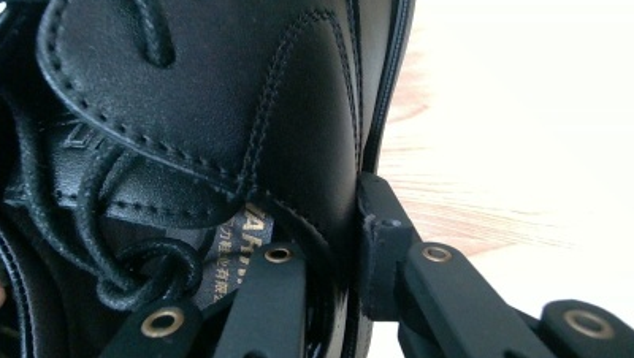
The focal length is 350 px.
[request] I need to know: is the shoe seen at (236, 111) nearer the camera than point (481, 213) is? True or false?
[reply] True.
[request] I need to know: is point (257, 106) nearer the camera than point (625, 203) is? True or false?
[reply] True.
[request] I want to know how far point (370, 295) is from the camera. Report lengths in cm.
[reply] 8.0 cm.
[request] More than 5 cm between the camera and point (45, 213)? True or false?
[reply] True.
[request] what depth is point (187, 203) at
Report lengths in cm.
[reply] 6.6 cm.
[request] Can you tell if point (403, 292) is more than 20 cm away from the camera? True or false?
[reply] False.
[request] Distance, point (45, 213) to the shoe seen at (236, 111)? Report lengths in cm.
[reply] 4.4 cm.
